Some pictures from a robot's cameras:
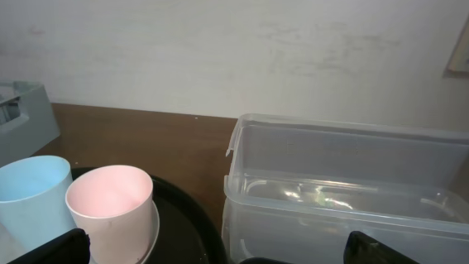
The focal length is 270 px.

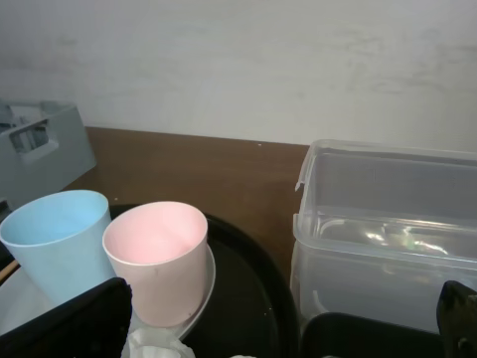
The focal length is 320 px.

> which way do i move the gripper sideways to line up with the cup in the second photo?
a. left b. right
a
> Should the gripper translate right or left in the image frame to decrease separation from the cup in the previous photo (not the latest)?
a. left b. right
a
